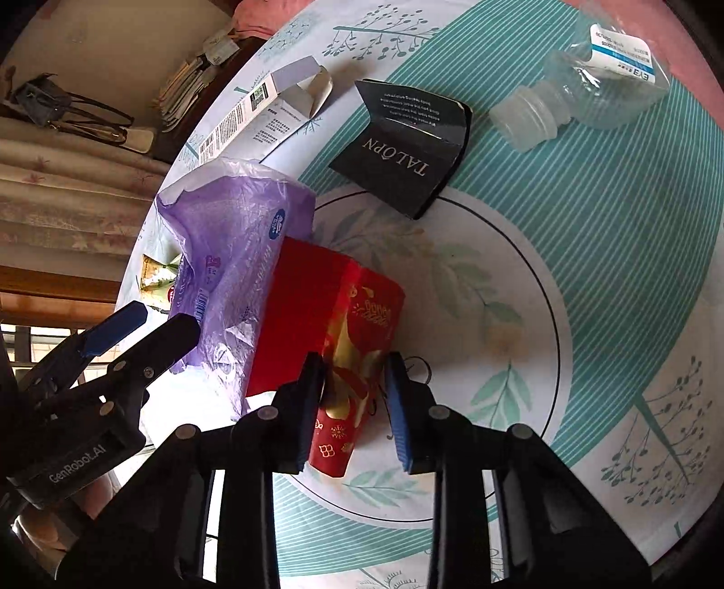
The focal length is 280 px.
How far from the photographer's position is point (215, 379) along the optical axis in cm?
12.8

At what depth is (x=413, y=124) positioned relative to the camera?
121mm

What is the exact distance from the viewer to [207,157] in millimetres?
167

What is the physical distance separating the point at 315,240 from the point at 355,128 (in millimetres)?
74

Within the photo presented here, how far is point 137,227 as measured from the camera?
60.8cm

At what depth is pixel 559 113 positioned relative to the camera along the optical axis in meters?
0.081

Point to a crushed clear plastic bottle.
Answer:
[584, 91]

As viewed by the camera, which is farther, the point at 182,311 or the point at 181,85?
the point at 181,85

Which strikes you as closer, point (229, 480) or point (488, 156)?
point (229, 480)

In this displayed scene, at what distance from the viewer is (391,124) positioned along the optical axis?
13.1 centimetres

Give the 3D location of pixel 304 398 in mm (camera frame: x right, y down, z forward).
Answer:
(-17, 38, 86)

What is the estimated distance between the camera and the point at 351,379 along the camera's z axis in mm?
105

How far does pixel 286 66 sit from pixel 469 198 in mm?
147

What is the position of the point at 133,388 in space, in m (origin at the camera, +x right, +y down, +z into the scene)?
(-0.085, 0.040, 0.075)

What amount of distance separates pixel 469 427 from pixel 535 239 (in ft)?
0.280

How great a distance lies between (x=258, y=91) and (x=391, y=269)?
149mm

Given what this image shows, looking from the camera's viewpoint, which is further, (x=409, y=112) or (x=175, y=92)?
(x=175, y=92)

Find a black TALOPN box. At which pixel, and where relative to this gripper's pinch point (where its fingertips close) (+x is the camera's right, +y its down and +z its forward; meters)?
[403, 150], offset (0.023, -0.103, -0.002)

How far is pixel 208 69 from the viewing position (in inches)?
24.15
